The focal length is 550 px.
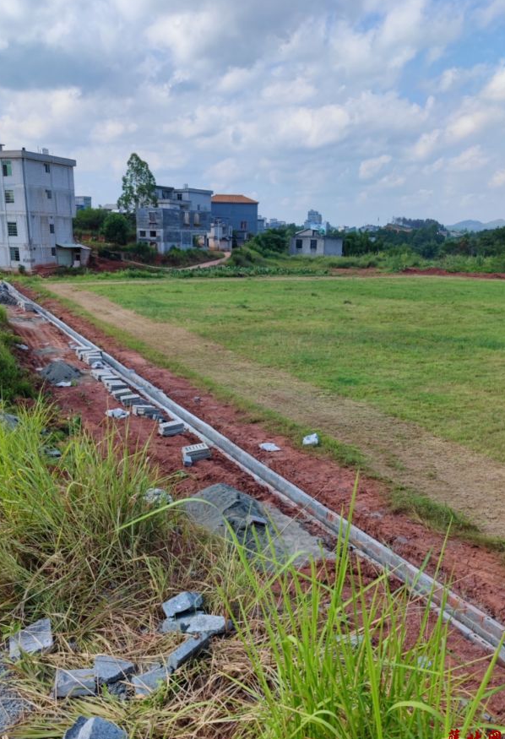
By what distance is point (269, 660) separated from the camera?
257 centimetres

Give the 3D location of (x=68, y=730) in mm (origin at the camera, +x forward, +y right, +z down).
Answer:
(2297, -749, 1467)

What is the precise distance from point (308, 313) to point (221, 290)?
29.4 feet

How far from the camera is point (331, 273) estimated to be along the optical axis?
3663 centimetres

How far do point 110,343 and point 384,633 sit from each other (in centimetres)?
1001

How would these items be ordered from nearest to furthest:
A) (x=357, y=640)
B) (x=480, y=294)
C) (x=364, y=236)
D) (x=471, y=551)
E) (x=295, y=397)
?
(x=357, y=640), (x=471, y=551), (x=295, y=397), (x=480, y=294), (x=364, y=236)

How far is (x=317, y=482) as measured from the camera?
5.44m

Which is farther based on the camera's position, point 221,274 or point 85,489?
point 221,274

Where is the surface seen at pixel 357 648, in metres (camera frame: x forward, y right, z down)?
(2.22, 0.42, 1.10)

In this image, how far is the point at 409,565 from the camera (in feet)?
13.5

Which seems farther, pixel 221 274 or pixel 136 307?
pixel 221 274

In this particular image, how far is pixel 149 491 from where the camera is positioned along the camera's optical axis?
12.4ft

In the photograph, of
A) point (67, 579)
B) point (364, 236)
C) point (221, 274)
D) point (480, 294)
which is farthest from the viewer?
point (364, 236)

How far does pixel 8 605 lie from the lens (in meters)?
2.99

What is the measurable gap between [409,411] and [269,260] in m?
39.8

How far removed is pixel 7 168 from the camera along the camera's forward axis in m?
31.9

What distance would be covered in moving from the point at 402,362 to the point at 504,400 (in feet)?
8.44

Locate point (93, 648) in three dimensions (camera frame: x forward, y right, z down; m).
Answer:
(2.80, -0.79, 1.39)

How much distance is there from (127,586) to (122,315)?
548 inches

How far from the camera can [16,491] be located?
343 centimetres

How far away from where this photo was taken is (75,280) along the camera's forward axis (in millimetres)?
28599

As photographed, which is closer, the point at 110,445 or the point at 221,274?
the point at 110,445

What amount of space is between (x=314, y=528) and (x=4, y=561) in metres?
2.48
